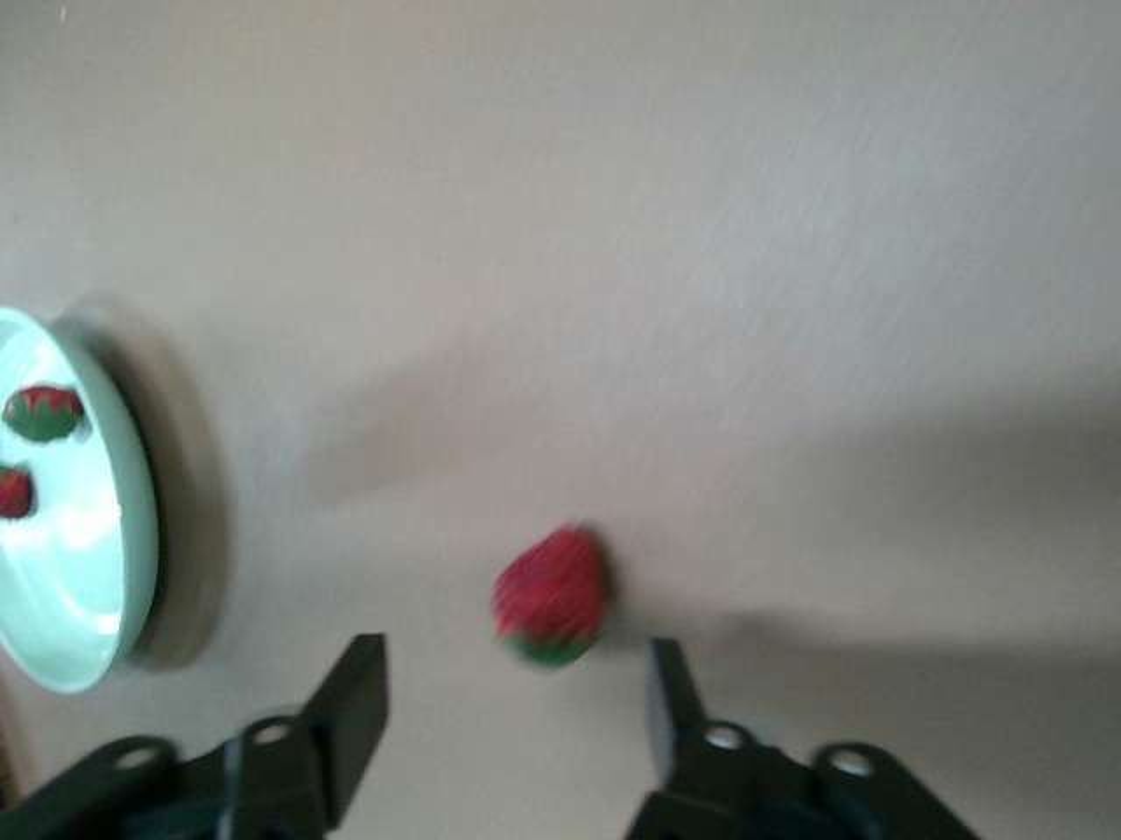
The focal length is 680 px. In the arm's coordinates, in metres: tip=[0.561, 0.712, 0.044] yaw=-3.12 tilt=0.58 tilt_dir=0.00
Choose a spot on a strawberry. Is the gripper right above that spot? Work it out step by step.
Strawberry: at (550, 594)
Spot straight below the gripper: (554, 646)
Gap right in the image: about -0.003 m
Gap up in the image: about 0.013 m
Image right, in the arm's axes = (cos(yaw), sin(yaw)) = (cos(-3.12), sin(-3.12)) = (-1.000, -0.022)
Image up, in the arm's axes = (-sin(yaw), cos(yaw)) = (0.022, -1.000)
Move = gap right * image right + gap up * image up = -0.003 * (-1.000, -0.022) + 0.013 * (0.022, -1.000) = (0.003, -0.013) m
Target = tip + move = (0.561, 0.712) + (0.003, -0.013) = (0.564, 0.699) m
Distance to move = sqrt(0.003^2 + (-0.013)^2) = 0.013 m
Lined up (within 0.02 m)? 0.013 < 0.02, so yes
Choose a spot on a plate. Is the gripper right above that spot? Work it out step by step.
Plate: at (79, 559)
Spot straight below the gripper: (554, 646)
Gap right in the image: about -0.301 m
Gap up in the image: about -0.028 m, after correcting for the viewing angle (in raw pixels, the point is above the landing spot)
Image right, in the arm's axes = (cos(yaw), sin(yaw)) = (cos(-3.12), sin(-3.12)) = (-1.000, -0.022)
Image up, in the arm's axes = (-sin(yaw), cos(yaw)) = (0.022, -1.000)
Move = gap right * image right + gap up * image up = -0.301 * (-1.000, -0.022) + (-0.028) * (0.022, -1.000) = (0.300, 0.035) m
Target = tip + move = (0.561, 0.712) + (0.300, 0.035) = (0.861, 0.747) m
Distance to move = sqrt(0.300^2 + 0.035^2) = 0.302 m
Lined up (within 0.02 m)? 0.302 >= 0.02, so no
